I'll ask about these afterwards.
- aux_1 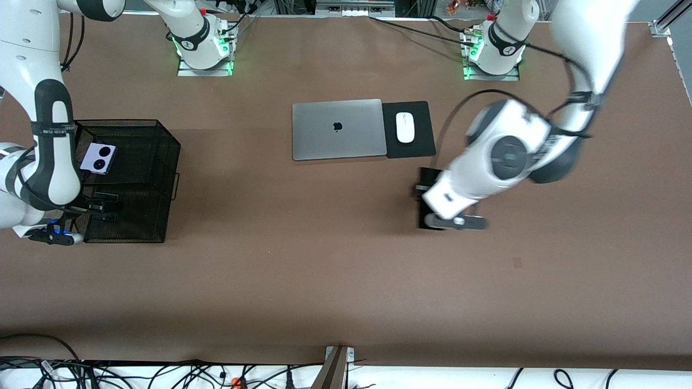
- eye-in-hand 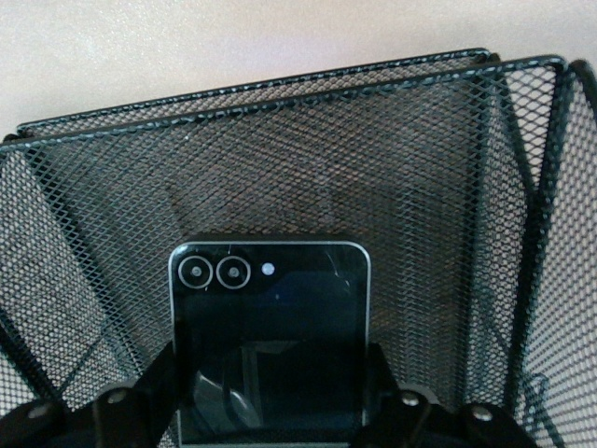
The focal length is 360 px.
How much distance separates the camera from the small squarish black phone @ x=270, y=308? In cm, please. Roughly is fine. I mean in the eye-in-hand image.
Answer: 13 cm
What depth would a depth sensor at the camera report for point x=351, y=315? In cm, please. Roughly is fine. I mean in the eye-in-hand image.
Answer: 13 cm
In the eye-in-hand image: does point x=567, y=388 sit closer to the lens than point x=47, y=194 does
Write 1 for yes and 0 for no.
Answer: 1
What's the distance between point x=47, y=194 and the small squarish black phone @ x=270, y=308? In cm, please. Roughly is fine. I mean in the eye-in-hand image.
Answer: 16 cm
